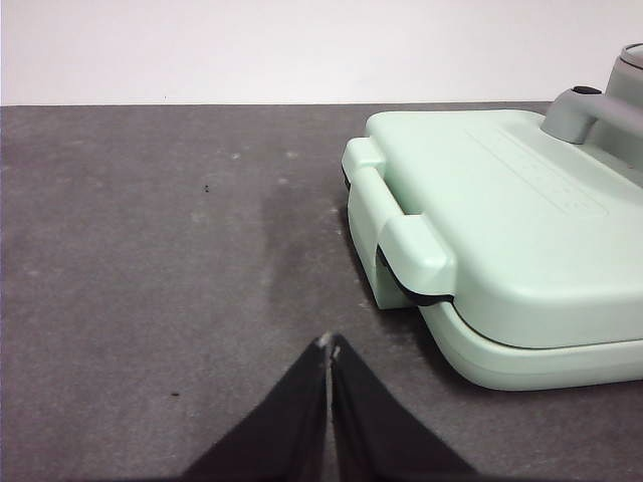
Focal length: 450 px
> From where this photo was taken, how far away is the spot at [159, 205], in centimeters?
~42.3 centimeters
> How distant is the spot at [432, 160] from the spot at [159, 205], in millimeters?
~255 millimeters
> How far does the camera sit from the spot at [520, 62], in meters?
~0.725 meters
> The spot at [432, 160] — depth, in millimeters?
~309 millimeters
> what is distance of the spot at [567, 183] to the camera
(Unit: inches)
~11.2 inches
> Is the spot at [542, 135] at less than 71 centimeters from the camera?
yes
